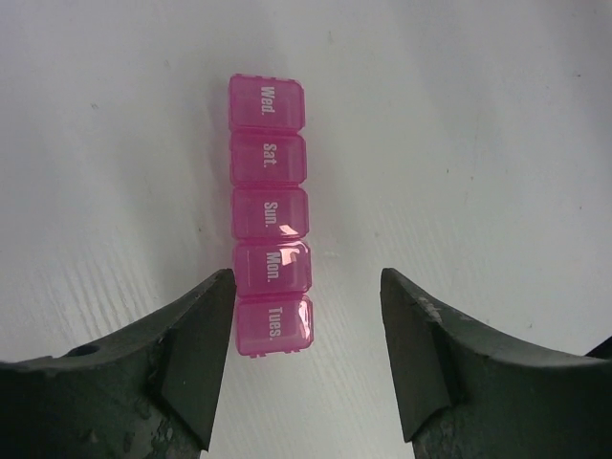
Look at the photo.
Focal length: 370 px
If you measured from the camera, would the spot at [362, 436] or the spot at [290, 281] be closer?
spot at [290, 281]

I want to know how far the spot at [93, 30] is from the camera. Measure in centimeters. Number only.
19.0

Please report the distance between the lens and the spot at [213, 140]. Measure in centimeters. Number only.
20.6

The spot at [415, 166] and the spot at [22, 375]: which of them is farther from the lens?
spot at [415, 166]

